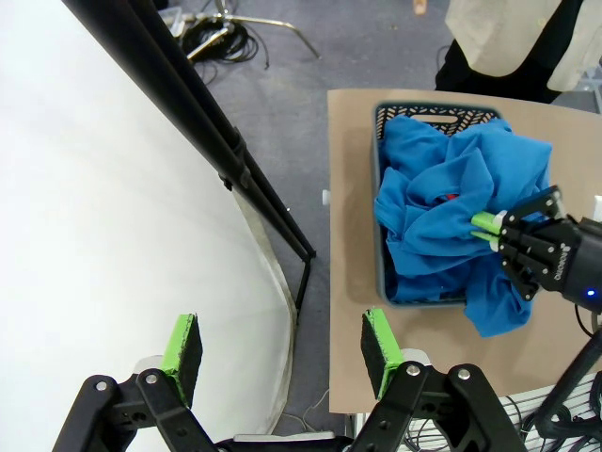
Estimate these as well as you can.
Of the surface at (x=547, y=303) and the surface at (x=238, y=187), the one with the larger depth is the surface at (x=547, y=303).
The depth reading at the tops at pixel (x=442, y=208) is 14.5 in.
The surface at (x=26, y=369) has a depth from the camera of 9.4 in.
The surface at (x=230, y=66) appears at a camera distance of 65.5 in.
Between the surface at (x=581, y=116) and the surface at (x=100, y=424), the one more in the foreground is the surface at (x=100, y=424).
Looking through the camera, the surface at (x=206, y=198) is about 40.7 in away.
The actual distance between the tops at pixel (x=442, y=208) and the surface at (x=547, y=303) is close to 14.9 in.
